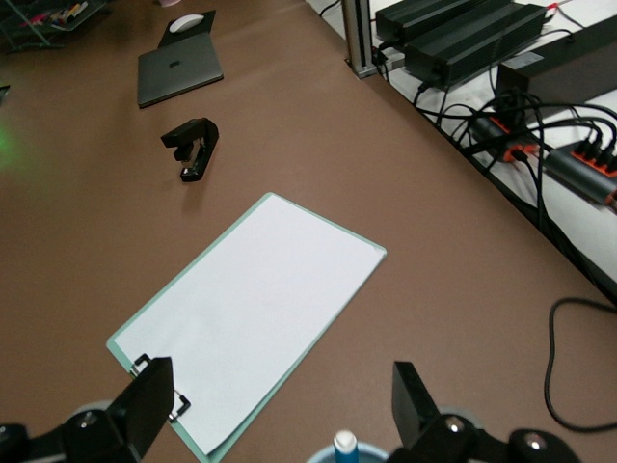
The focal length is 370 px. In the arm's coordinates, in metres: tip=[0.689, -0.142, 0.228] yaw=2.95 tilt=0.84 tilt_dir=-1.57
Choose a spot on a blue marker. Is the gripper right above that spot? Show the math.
Blue marker: pixel (345, 447)
Where the gripper would land: (351, 458)
Error right in the picture ≈ 0.011 m
Error up in the picture ≈ -0.012 m (as if seen from straight overhead; perspective puts the point's pixel above the landing spot)
Picture right, in the arm's axes = (cos(yaw), sin(yaw)) = (cos(2.95), sin(2.95)) = (-0.982, 0.190)
Picture up, in the arm's axes = (-sin(yaw), cos(yaw)) = (-0.190, -0.982)
Move = error right × picture right + error up × picture up = 0.011 × (-0.982, 0.190) + (-0.012) × (-0.190, -0.982) = (-0.009, 0.014) m
Target = tip + move = (0.689, -0.142) + (-0.009, 0.014) = (0.680, -0.128) m
Length of the move = √((-0.009)² + 0.014²) = 0.017 m
Lined up (within 0.02 m)? 0.017 < 0.02, so yes
